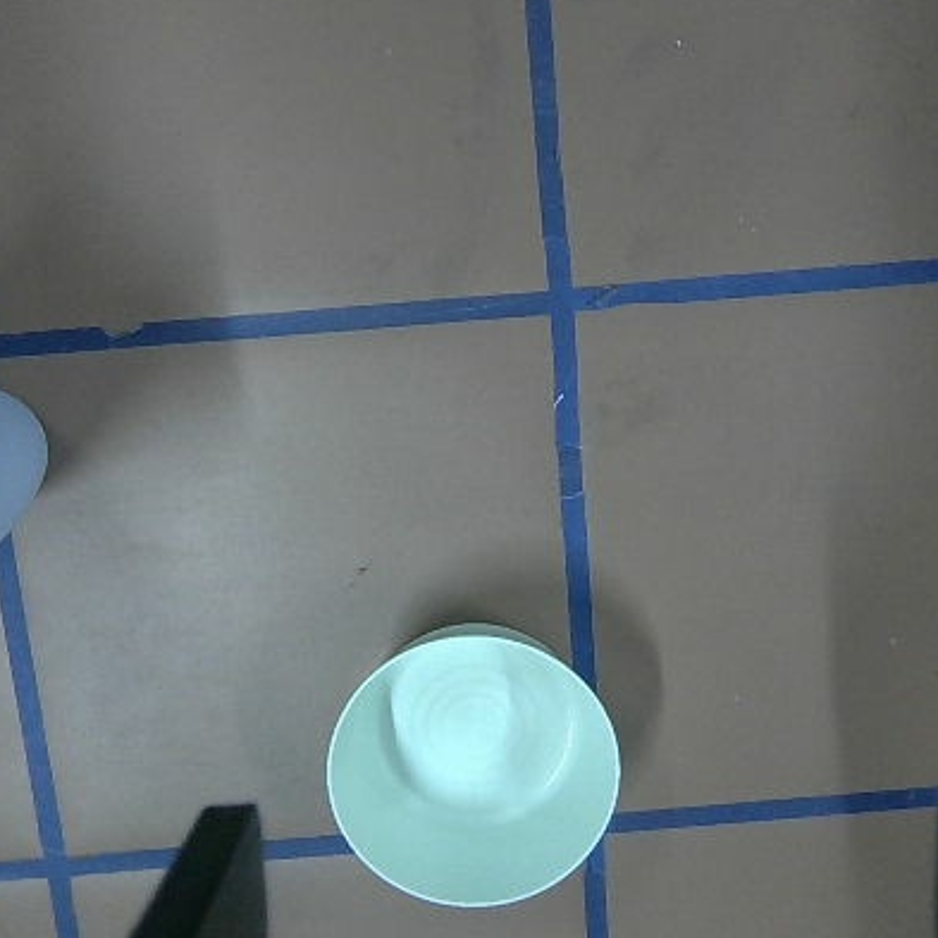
Test item: indicate whether the mint-green bowl seen at <476, 767> is located left or right of the gripper. Answer: Left.
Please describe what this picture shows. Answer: The picture shows a pale mint-green bowl on a grey-brown surface marked with a grid of blue tape, with part of a rounded light-blue object at the left edge and a dark, blurry shape at the lower left.
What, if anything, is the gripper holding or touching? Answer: Nothing visible
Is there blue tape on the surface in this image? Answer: Yes, strips of blue tape form a grid on the surface.
